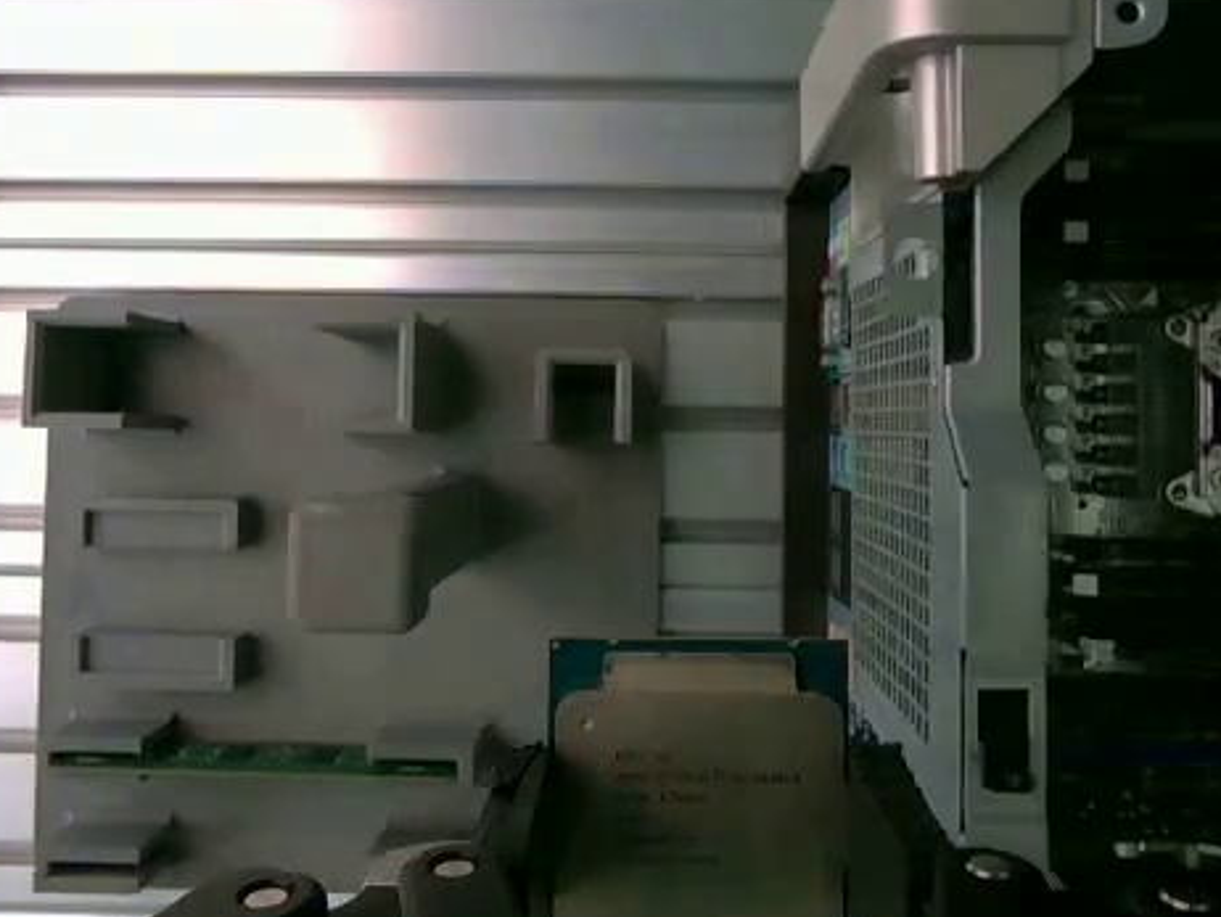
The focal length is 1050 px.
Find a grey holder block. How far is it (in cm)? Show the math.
Location: (366, 556)
Edge pixels: (388, 492), (388, 632)
Size in pixels = 632 - 492 = 140 px
Physical size ≈ 3.0 cm
Depth = focal length × physical size / size in pixels = 1050 × 3.0 / 140 = 22.5 cm
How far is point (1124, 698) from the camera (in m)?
0.347
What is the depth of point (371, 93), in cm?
38.3
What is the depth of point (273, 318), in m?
0.374
